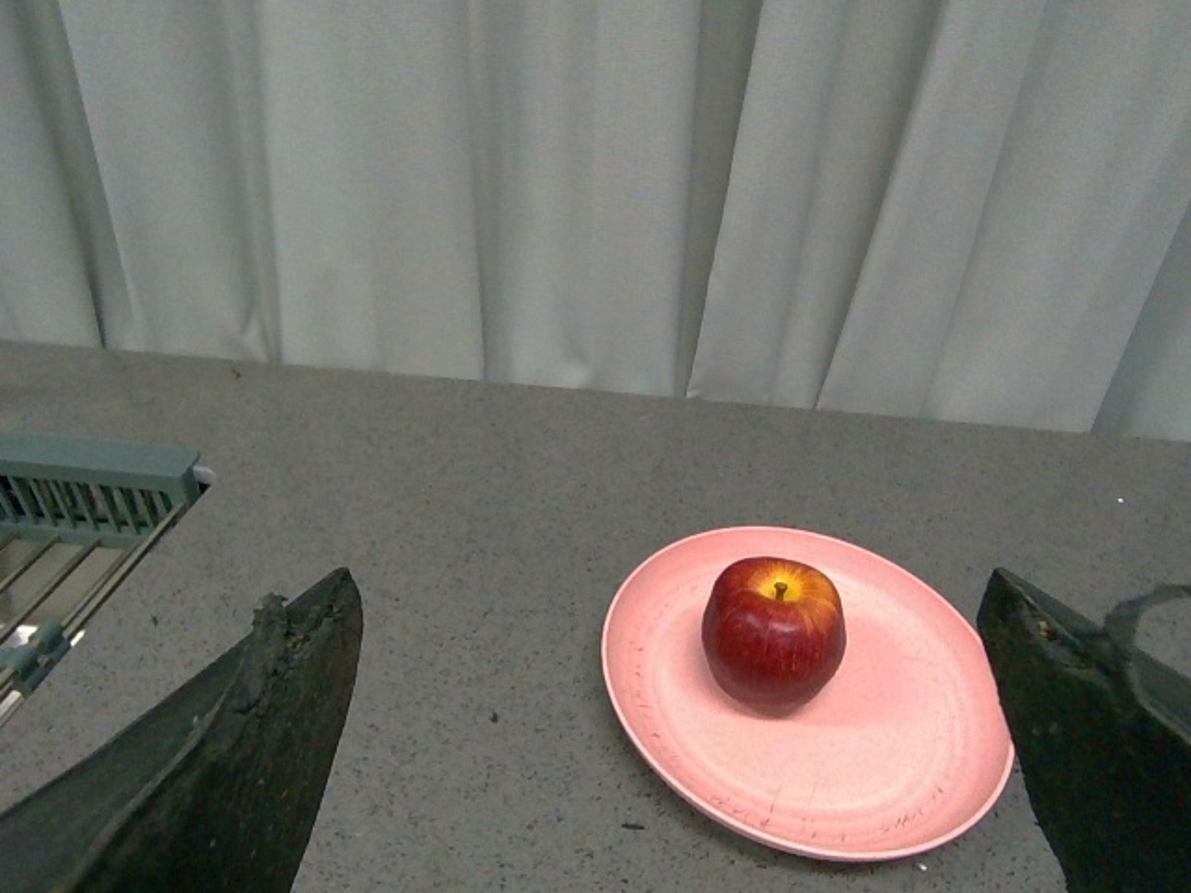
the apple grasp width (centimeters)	7.4
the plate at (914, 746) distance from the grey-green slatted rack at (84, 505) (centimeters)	65.7
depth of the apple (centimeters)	37.5
